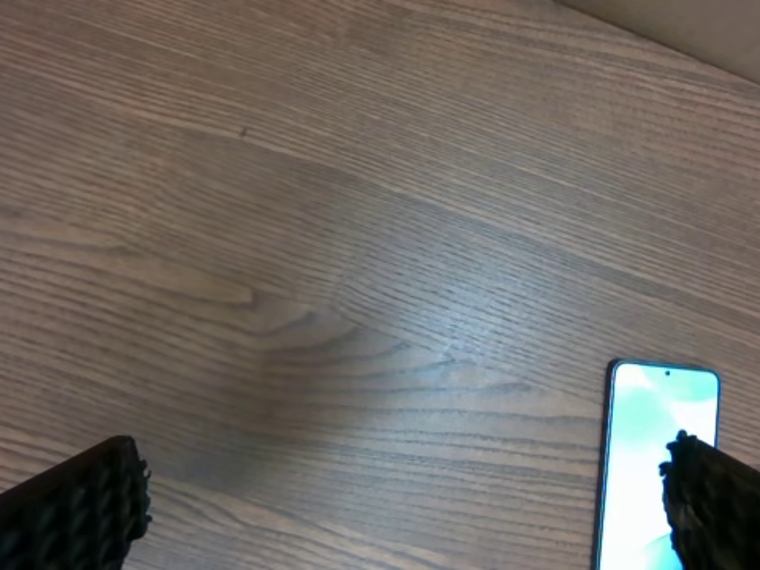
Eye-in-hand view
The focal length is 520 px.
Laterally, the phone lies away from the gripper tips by 6.9 inches to the right.
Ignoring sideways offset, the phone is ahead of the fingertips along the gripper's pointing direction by 7.8 inches.
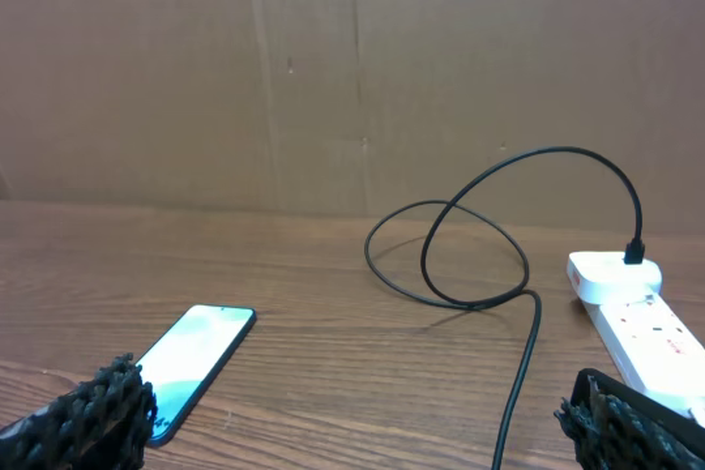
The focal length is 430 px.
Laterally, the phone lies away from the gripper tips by 6.4 inches to the left.
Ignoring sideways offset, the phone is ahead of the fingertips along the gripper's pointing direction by 8.5 inches.
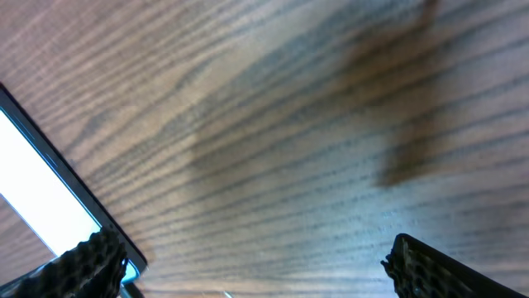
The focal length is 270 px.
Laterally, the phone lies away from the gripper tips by 5.7 inches to the left.
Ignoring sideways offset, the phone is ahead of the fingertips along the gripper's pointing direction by 3.0 inches.
